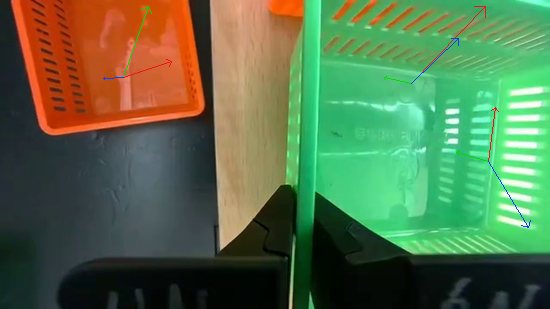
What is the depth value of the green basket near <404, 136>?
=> 0.176 meters
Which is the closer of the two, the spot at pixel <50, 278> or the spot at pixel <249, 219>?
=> the spot at pixel <249, 219>
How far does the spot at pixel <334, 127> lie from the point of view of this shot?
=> 0.164 meters
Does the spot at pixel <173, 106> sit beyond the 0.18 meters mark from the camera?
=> yes
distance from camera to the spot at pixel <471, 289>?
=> 0.037 meters
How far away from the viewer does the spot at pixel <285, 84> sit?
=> 0.135 meters
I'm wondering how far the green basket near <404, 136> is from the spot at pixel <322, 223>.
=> 0.126 meters
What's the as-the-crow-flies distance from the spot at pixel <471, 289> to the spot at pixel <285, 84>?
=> 0.113 meters
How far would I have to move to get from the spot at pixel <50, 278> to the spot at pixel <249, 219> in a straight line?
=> 0.236 meters
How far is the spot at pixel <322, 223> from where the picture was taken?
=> 0.075 meters
